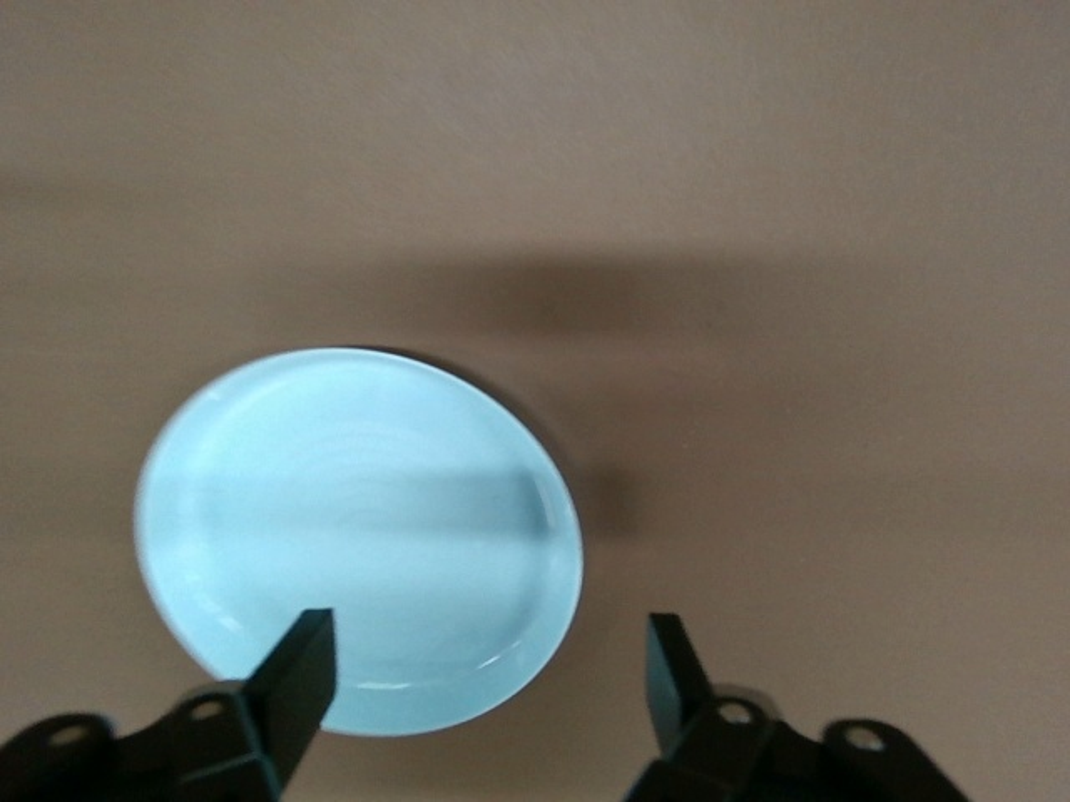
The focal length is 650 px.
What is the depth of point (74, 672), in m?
0.310
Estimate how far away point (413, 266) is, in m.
0.246
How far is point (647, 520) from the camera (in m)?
0.275
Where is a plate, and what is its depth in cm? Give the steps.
Pixel: (351, 480)
Edges: (157, 441), (564, 635)
Apparent size = sqrt((564 - 157)^2 + (635 - 441)^2) = 451 px
Physical size: about 18.9 cm
Distance = focal length * physical size / apparent size = 650 * 18.9 / 451 = 27.2 cm
